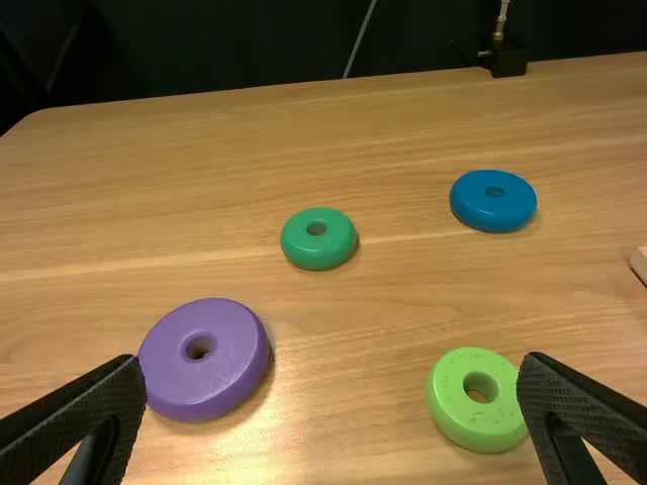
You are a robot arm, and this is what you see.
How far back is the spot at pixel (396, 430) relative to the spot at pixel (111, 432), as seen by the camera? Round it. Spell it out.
Thirteen centimetres.
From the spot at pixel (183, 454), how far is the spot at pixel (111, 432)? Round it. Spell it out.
Sixteen centimetres.
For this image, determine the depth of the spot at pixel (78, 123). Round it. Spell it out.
Fifty-three centimetres.
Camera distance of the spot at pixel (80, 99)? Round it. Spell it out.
Sixty centimetres.
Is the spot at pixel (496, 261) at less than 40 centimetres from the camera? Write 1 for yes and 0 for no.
1
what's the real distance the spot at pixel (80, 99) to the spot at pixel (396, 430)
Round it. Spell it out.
Sixty-six centimetres.
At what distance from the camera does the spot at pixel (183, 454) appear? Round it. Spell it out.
Twenty centimetres.
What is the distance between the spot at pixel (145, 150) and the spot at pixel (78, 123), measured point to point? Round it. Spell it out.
Fifteen centimetres.
